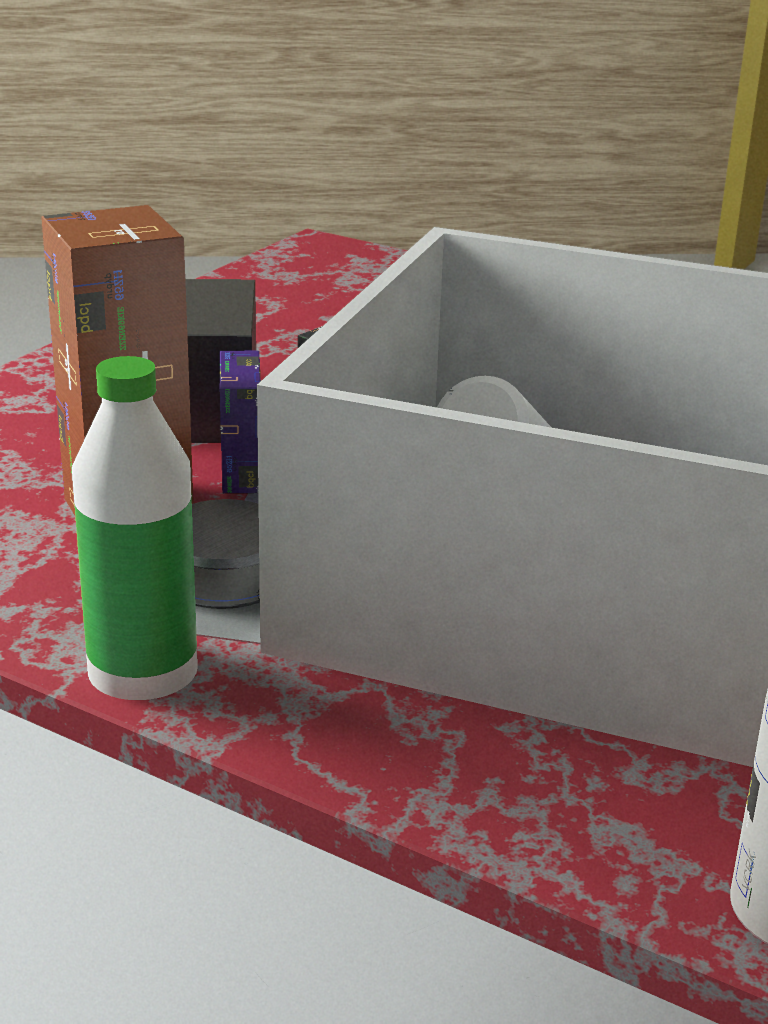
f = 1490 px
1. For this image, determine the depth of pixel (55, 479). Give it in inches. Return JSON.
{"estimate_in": 41.7}
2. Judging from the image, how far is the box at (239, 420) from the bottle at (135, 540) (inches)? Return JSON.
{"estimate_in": 9.9}
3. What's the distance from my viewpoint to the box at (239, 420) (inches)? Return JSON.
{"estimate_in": 40.1}
